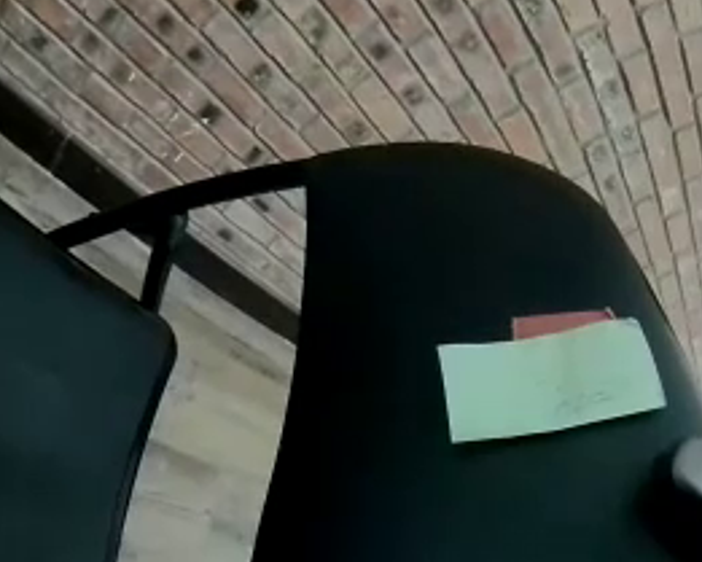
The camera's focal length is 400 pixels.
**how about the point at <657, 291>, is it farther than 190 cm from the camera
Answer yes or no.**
no

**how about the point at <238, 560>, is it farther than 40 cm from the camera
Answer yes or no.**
yes

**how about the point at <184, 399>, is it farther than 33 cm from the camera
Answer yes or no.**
yes

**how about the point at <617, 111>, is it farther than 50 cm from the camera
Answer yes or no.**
yes

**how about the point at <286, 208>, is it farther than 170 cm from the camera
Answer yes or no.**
no

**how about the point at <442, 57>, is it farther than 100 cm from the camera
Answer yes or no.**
no

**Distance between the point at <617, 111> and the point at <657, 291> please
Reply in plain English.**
The distance is about 48.7 cm.

